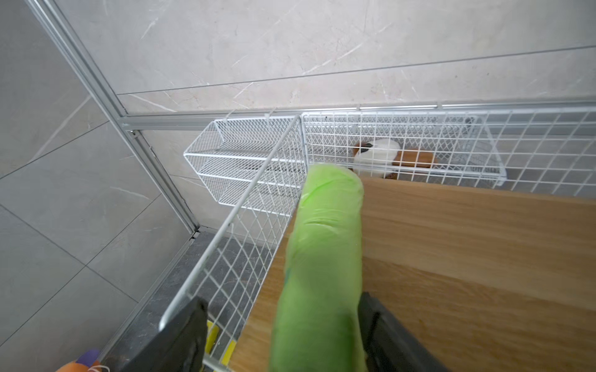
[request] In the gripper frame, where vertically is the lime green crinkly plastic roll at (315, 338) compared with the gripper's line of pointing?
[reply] Down: 0.007 m
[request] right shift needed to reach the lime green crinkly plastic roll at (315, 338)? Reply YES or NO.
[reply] YES
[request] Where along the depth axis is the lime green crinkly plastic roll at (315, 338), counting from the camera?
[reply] 0.090 m
